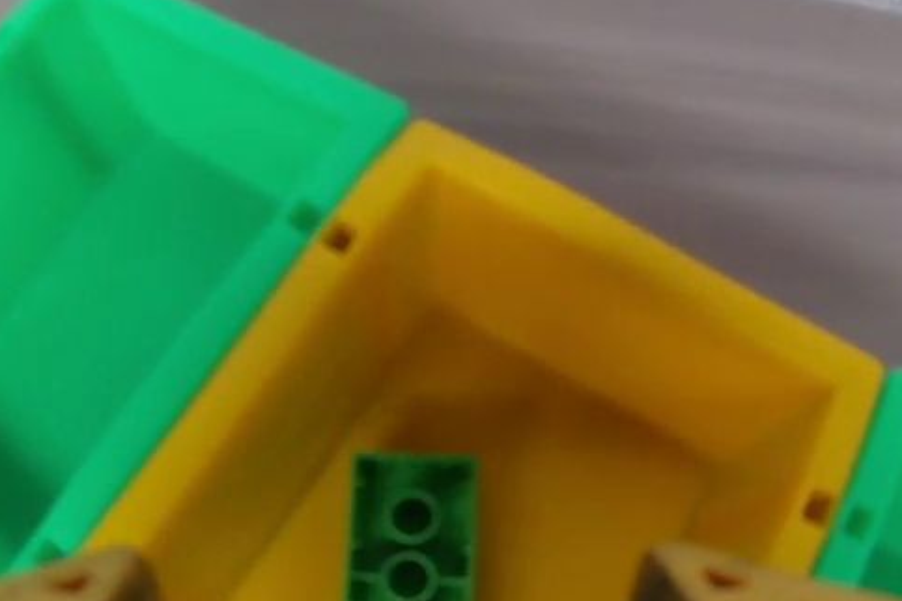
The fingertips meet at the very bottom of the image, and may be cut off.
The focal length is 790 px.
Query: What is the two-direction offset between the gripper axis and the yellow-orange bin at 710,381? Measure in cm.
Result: 7.0 centimeters to the right and 2.9 centimeters down
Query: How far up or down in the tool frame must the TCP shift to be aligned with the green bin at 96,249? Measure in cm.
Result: 4.1 centimeters down
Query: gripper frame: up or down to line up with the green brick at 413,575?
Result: down
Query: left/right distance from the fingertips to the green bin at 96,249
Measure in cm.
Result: 10.5 centimeters to the left
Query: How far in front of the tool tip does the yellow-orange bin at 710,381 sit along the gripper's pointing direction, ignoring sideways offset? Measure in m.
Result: ~0.074 meters
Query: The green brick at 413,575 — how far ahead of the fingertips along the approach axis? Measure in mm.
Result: ~57 millimeters
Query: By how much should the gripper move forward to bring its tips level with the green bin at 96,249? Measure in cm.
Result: ~15.6 centimeters
